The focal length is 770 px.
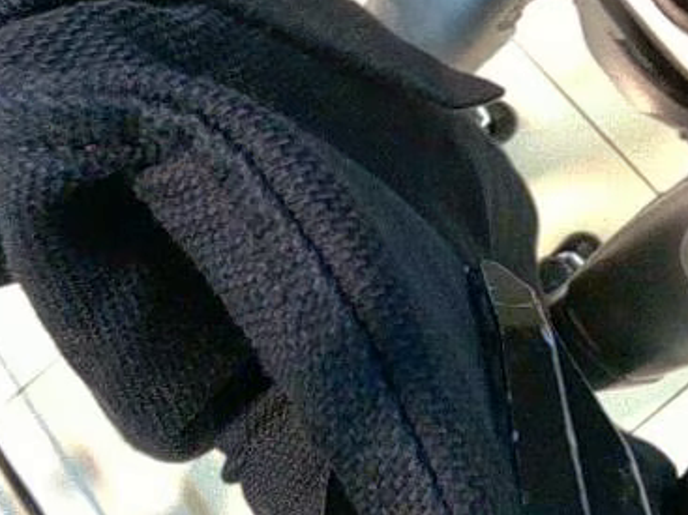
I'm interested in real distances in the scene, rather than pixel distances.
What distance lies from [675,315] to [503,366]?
1.072 feet

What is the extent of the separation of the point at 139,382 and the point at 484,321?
0.038m

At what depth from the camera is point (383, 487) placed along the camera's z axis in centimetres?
6.0

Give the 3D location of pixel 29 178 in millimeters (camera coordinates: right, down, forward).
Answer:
(-26, -7, 66)

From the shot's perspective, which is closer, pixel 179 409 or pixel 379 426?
pixel 379 426

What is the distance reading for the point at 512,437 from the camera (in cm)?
6.8

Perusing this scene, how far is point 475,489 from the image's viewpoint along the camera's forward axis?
6.0 centimetres

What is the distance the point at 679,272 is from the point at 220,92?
1.116 feet

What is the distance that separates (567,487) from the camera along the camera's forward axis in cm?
6.4

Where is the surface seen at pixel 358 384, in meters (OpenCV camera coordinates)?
(0.001, 0.010, 0.060)

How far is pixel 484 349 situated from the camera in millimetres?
78

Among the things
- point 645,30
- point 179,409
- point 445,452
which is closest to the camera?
point 445,452

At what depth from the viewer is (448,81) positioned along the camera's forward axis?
137 mm

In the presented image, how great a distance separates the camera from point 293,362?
0.061 meters

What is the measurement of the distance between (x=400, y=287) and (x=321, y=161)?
0.039ft

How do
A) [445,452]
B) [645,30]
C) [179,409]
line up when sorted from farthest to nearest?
[645,30]
[179,409]
[445,452]

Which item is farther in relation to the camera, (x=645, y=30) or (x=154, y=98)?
(x=645, y=30)

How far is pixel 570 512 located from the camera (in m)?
0.062

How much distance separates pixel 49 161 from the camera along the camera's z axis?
65 mm

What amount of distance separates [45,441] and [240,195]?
3.335 feet

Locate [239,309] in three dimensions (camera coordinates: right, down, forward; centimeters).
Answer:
(-0.8, 0.4, 6.3)

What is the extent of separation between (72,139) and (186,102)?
0.033 ft

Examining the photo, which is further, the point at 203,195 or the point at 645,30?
the point at 645,30
